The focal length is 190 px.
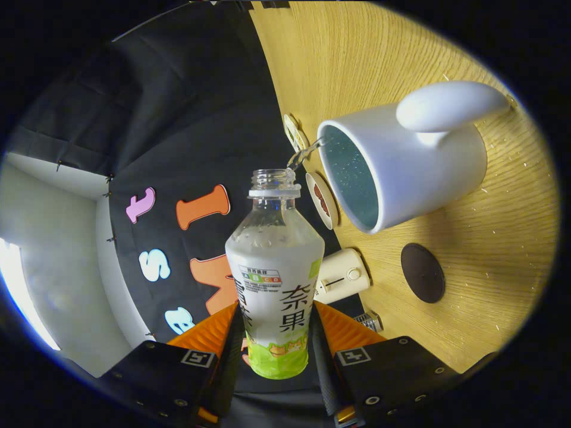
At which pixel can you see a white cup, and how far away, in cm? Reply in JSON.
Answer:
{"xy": [414, 172], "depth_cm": 8.3}

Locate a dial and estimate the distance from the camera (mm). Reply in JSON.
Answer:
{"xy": [354, 273], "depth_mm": 446}

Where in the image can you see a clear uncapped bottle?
(275, 268)

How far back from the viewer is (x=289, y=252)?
9.2 cm

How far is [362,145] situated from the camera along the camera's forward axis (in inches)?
3.31

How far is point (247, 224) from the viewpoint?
0.105 metres

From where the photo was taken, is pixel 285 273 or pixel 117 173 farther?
pixel 117 173

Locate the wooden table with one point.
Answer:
(485,249)

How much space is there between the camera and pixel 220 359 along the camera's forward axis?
0.215 ft

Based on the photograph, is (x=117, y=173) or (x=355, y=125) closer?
(x=355, y=125)

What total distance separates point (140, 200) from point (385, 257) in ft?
4.223

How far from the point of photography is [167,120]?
915 millimetres

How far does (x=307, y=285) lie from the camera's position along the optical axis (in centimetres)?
10.3

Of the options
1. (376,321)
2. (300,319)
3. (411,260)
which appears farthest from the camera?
(376,321)

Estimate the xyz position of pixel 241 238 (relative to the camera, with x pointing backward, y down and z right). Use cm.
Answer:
(-9.9, 1.4, -2.3)

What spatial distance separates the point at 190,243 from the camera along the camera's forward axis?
843mm

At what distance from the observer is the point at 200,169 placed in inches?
36.11

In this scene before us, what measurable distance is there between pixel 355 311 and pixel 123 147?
1790mm

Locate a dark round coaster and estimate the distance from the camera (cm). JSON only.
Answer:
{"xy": [422, 273], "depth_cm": 21.9}

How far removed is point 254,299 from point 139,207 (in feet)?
4.096

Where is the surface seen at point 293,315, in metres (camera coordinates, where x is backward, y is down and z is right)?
(-0.103, 0.070, 0.006)

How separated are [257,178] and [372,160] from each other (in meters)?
0.061
